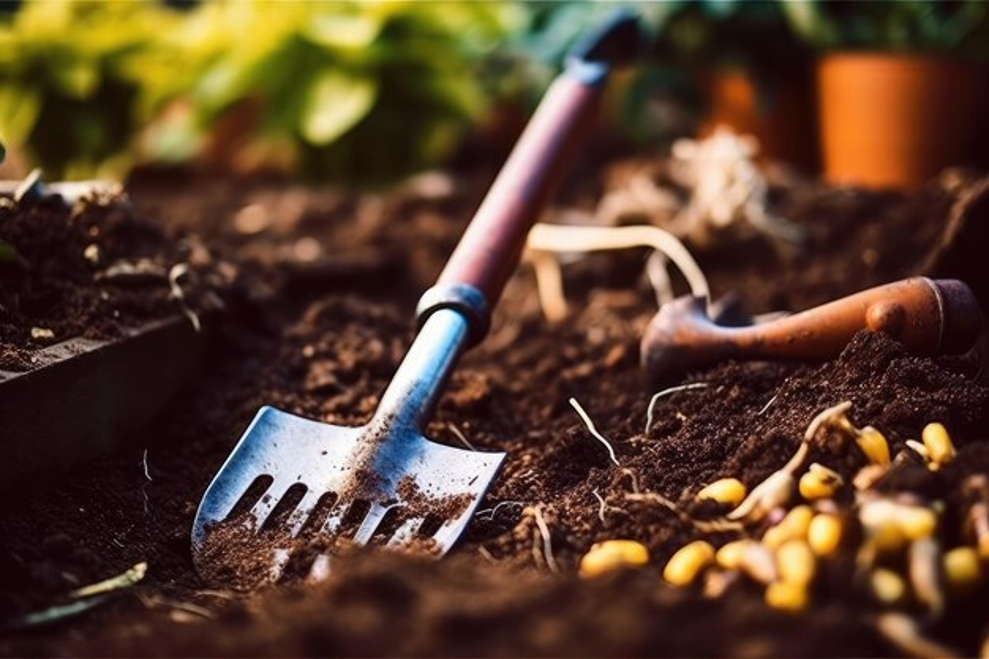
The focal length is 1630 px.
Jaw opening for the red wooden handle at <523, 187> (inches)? It measures about 0.9 inches.
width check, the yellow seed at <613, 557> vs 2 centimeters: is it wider No.
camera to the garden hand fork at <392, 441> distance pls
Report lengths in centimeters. The garden hand fork at <392, 441> sits about 61.5 centimeters away.
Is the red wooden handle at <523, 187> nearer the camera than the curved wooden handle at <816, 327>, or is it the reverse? It looks like the curved wooden handle is nearer.
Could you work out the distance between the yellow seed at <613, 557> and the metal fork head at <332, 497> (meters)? The distance is about 0.125 meters.
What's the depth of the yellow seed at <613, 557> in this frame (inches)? About 20.7 inches from the camera.
